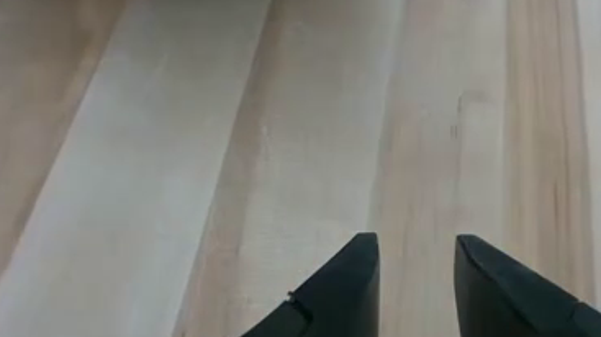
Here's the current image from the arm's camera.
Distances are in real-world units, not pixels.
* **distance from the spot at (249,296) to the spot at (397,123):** 7.4 cm
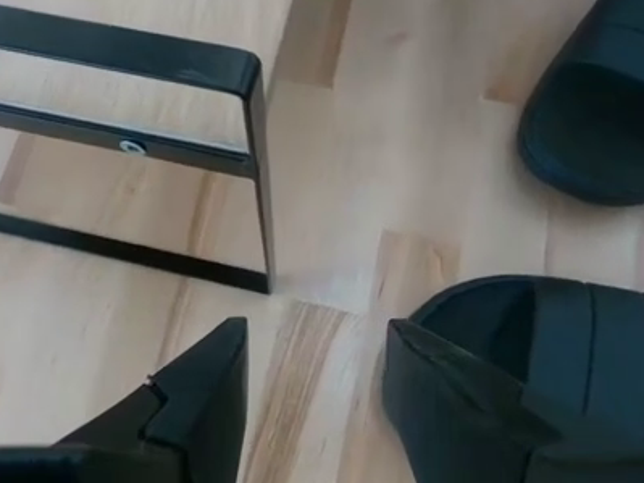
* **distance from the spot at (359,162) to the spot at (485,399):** 24.3 cm
